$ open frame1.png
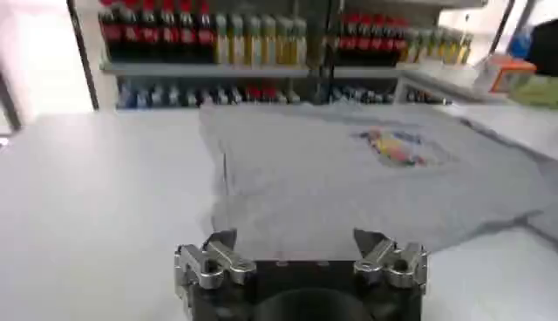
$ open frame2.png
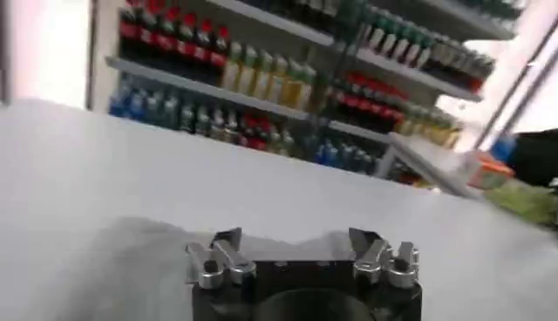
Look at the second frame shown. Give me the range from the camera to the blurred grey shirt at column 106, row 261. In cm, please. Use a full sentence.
The blurred grey shirt at column 106, row 261 is at a depth of 27.5 cm.
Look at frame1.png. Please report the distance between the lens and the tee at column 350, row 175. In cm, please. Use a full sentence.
From where the picture was taken, the tee at column 350, row 175 is about 41.0 cm away.
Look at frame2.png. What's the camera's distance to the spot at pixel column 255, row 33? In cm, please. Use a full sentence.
Seen from the camera, the spot at pixel column 255, row 33 lies at a depth of 153.1 cm.
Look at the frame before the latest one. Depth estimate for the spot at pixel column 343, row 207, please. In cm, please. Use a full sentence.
Looking through the camera, the spot at pixel column 343, row 207 is about 34.2 cm away.
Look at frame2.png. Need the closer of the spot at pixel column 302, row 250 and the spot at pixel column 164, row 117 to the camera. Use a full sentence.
Between the spot at pixel column 302, row 250 and the spot at pixel column 164, row 117, the one more in the foreground is the spot at pixel column 302, row 250.
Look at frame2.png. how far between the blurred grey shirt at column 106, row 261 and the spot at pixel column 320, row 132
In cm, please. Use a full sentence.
A string stretched from the blurred grey shirt at column 106, row 261 to the spot at pixel column 320, row 132 would measure 119.1 cm.
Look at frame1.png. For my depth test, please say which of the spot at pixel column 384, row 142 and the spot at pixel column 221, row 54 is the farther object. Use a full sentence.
Between the spot at pixel column 384, row 142 and the spot at pixel column 221, row 54, the greater distance from the camera belongs to the spot at pixel column 221, row 54.
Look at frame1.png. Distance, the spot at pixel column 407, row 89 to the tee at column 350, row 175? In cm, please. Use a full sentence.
The vector from the spot at pixel column 407, row 89 to the tee at column 350, row 175 has a length of 113.2 cm.
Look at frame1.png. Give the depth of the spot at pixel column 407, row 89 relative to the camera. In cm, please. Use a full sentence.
The spot at pixel column 407, row 89 has a depth from the camera of 135.4 cm.
